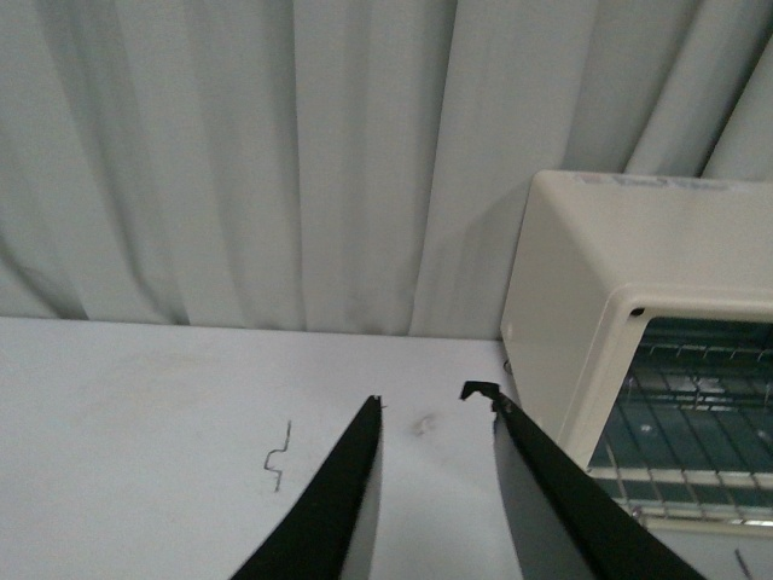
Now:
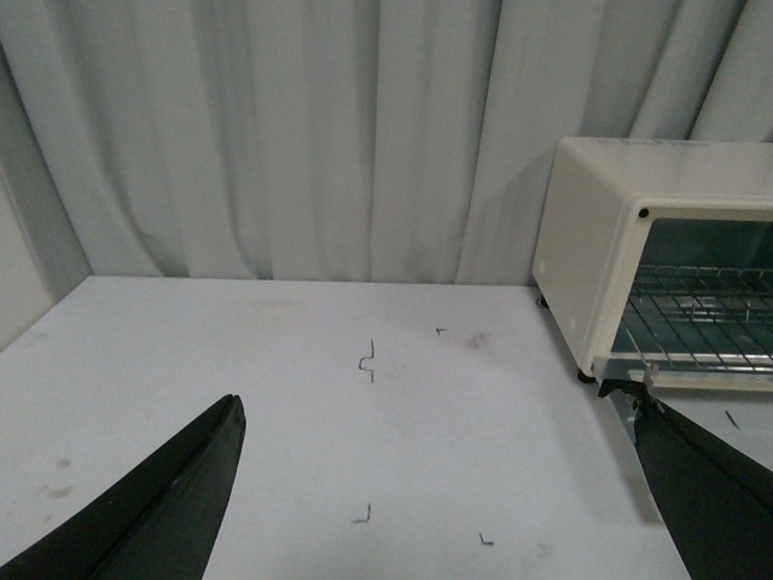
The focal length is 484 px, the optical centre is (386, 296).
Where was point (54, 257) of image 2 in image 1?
out of view
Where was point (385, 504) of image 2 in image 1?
out of view
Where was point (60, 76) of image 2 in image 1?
out of view
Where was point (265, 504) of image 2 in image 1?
out of view
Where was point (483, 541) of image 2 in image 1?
out of view
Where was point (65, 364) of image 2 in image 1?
out of view
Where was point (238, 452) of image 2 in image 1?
on the gripper
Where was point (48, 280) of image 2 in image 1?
out of view
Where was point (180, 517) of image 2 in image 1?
on the gripper
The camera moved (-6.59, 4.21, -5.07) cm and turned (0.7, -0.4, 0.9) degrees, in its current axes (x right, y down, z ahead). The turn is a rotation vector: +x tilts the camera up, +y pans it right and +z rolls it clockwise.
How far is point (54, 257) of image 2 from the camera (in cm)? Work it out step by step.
In image 1: out of view, so can't triangulate
Depth ≈ 58.7 cm
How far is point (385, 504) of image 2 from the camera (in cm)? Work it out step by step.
In image 1: out of view, so can't triangulate
Depth ≈ 37.1 cm
